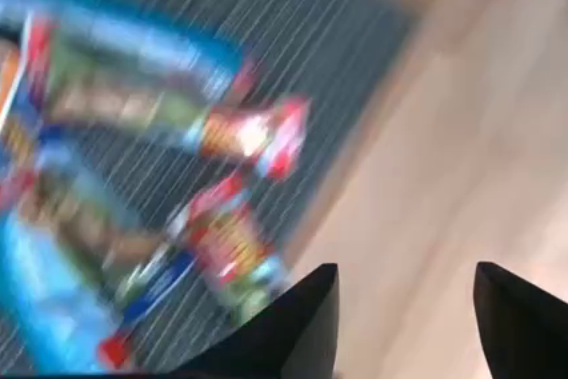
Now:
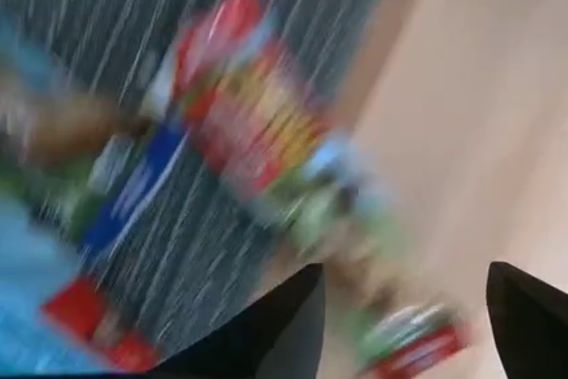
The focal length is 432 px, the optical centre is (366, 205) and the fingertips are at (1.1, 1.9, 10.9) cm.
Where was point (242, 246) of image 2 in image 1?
[214, 328]
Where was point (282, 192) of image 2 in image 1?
[236, 289]
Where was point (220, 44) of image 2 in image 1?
[214, 202]
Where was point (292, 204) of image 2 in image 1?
[241, 296]
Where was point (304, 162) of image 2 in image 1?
[252, 272]
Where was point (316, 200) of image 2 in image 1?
[255, 295]
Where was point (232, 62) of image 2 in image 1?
[220, 211]
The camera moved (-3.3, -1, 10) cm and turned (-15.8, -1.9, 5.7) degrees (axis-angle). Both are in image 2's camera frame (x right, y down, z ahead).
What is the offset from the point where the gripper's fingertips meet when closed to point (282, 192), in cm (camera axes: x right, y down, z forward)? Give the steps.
Same point in image 1: (236, 289)
Lens distortion: small
With the camera's turn undone = (236, 289) rotated by (15.8, 1.9, -5.7) degrees = (257, 180)
Parallax in x = 257 - 282 = -25 px
Pixels from centre = 257 - 366 = -109 px
Depth = (focal length * move right - pixels from centre * move ahead) / parallax = (432 * (-3.3) - (-109) * 10) / (-25) = (-1425.6 - (-1090)) / (-25) = -335.6 / (-25) = 13.4 cm
Right of the camera = (x - centre x) * depth / focal length = (282 - 366) * 13.4 / 432 = -2.6 cm
Down from the camera = (y - centre y) * depth / focal length = (192 - 205) * 13.4 / 432 = -0.4 cm
Offset = (right, down, depth) - fingertips = (-2.6, -0.4, 13.4) - (1.1, 1.9, 10.9) = (-3.7, -2.3, 2.5) cm
Would the fingertips close on that exact spot? no
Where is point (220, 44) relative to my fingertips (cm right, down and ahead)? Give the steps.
Same point in image 1: (214, 202)
Lens distortion: small
With the camera's turn undone = (214, 202) rotated by (15.8, 1.9, -5.7) degrees = (219, 96)
Parallax in y = 96 - 44 = 52 px
Pixels from centre = 96 - 205 = -109 px
Depth = (focal length * move down - pixels from centre * move ahead) / parallax = (432 * (-1) - (-109) * 10) / 52 = (-432 - (-1090)) / 52 = 658 / 52 = 12.7 cm
Right of the camera = (x - centre x) * depth / focal length = (220 - 366) * 12.7 / 432 = -4.3 cm
Down from the camera = (y - centre y) * depth / focal length = (44 - 205) * 12.7 / 432 = -4.7 cm
Offset = (right, down, depth) - fingertips = (-4.3, -4.7, 12.7) - (1.1, 1.9, 10.9) = (-5.4, -6.6, 1.8) cm
Would the fingertips close on that exact spot? no
